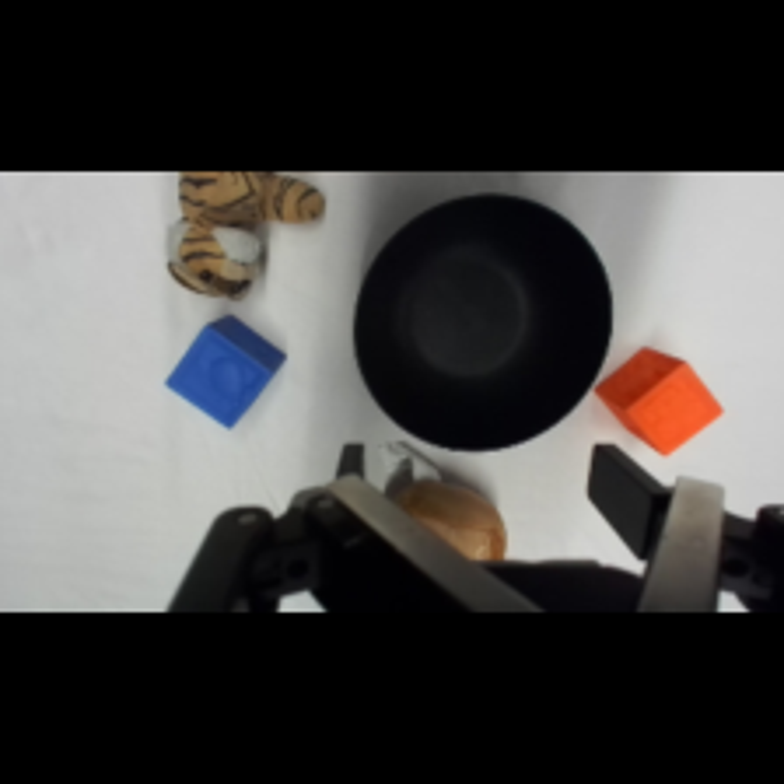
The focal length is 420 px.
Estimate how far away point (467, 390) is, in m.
0.348
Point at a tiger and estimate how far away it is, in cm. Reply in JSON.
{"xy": [232, 229], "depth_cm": 27.1}
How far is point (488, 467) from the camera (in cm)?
38.1
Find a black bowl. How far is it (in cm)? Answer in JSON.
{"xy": [484, 320], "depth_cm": 33.8}
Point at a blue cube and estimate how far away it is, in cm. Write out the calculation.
Pixel: (225, 372)
Edge pixels: (194, 346), (258, 395)
Apparent span = √((258 - 194)² + (395 - 346)²) = 81 px
Real span ≈ 5.3 cm
Depth = focal length × real span / apparent span = 420 × 5.3 / 81 = 27.5 cm
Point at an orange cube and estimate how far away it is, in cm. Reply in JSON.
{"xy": [659, 400], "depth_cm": 31.8}
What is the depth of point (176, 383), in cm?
29.1
